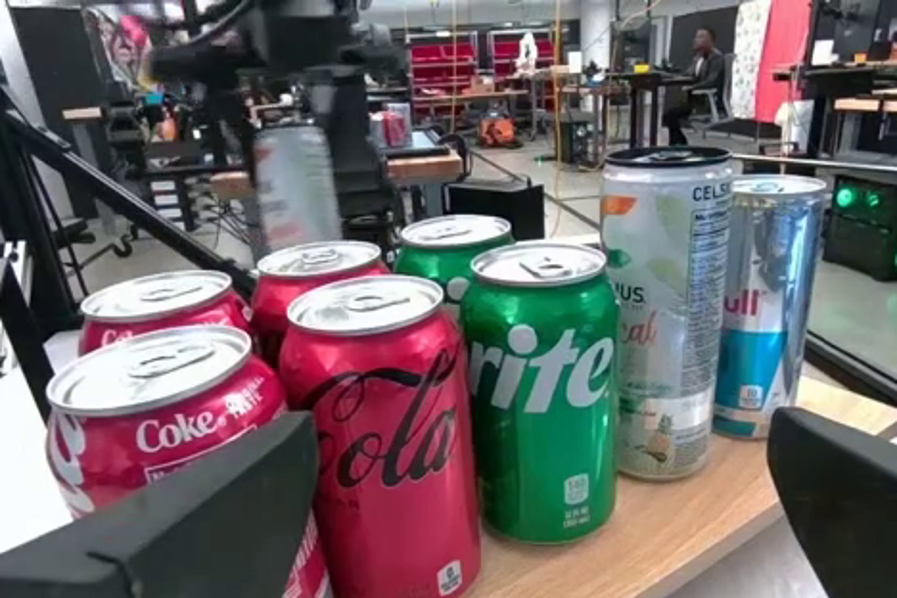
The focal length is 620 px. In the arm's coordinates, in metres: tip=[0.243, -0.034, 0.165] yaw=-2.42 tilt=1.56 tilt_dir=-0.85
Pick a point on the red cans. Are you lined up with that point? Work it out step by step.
Red cans: at (382, 441)
Where the gripper would land if lowered straight down: below the image
Offset right in the image ≈ -0.047 m
Offset up in the image ≈ 0.088 m
Image right, in the arm's axes = (cos(yaw), sin(yaw)) = (cos(-2.42), sin(-2.42)) = (-0.751, -0.661)
Image up, in the arm's axes = (-sin(yaw), cos(yaw)) = (0.661, -0.751)
Move = offset right × image right + offset up × image up = -0.047 × (-0.751, -0.661) + 0.088 × (0.661, -0.751) = (0.093, -0.035) m
Target = tip + move = (0.243, -0.034) + (0.093, -0.035) = (0.336, -0.069) m
Length of the move = √(0.093² + (-0.035)²) = 0.099 m
Lined up (within 0.02 m)? 0.099 ≥ 0.02, so no
